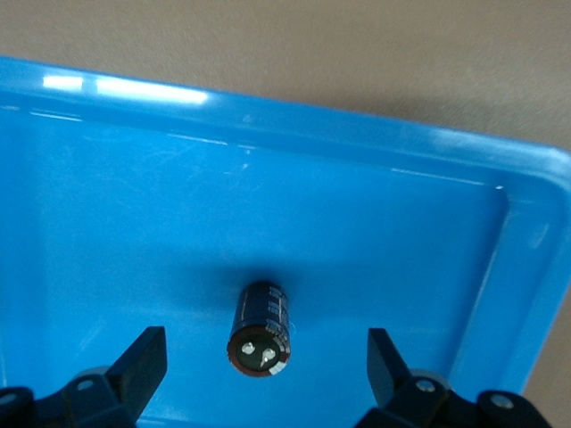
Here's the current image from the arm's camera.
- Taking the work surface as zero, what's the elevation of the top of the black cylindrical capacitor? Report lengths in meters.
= 0.048
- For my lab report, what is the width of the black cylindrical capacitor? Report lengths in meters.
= 0.027
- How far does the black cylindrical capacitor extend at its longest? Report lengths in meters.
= 0.051
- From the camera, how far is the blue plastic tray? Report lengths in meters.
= 0.188
